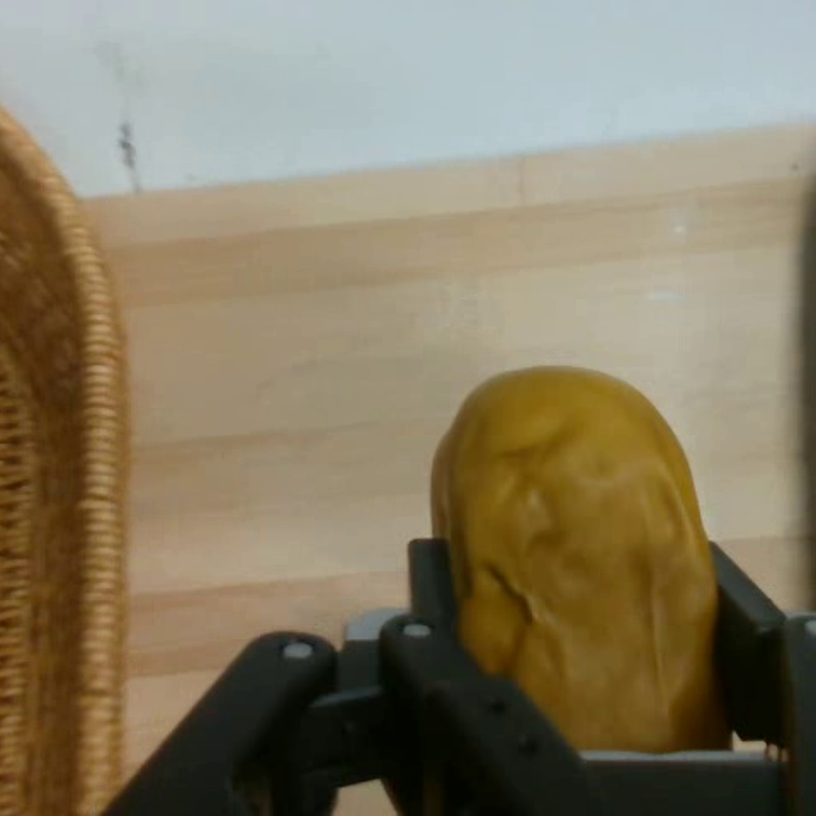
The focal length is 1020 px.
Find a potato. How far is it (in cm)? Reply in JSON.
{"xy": [583, 553], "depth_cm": 14.9}
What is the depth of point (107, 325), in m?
0.261
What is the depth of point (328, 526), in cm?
31.8
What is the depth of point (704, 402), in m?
0.325
